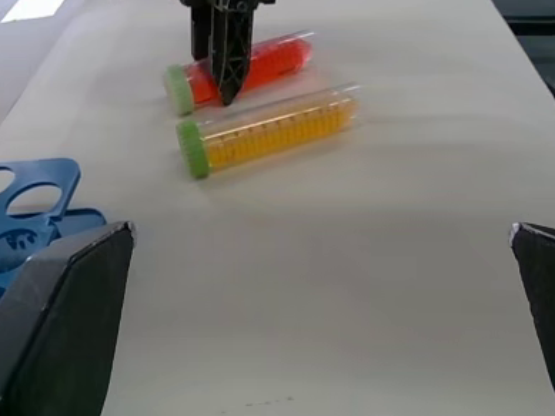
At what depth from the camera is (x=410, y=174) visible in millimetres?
344

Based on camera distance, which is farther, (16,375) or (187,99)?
(187,99)

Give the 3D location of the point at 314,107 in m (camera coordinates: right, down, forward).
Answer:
(0.024, -0.065, 0.363)

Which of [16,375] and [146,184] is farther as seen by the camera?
[146,184]

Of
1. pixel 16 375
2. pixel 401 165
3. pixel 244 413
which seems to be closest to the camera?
pixel 16 375

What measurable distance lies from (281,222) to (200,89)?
0.464 ft

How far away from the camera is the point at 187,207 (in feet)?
1.139

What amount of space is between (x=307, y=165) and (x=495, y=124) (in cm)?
12.8

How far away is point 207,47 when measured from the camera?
40.8 centimetres

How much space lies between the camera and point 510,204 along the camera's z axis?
0.315 meters

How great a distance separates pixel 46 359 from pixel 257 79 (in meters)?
0.384

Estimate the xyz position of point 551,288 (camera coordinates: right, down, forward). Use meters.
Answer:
(0.044, 0.013, 0.091)

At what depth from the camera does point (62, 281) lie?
0.073 meters

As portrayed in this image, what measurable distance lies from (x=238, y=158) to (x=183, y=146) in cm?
3.6

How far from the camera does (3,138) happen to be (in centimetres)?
44.0

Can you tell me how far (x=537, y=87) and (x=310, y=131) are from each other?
0.558 feet

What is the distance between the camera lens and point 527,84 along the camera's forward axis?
40.3cm

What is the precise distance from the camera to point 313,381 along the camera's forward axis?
248 millimetres

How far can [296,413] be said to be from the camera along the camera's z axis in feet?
0.781

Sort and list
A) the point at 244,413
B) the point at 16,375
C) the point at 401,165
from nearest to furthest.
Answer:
the point at 16,375 → the point at 244,413 → the point at 401,165

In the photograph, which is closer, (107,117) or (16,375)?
(16,375)

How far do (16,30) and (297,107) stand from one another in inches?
16.12

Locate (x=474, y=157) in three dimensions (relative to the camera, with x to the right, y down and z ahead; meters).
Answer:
(0.122, -0.031, 0.349)
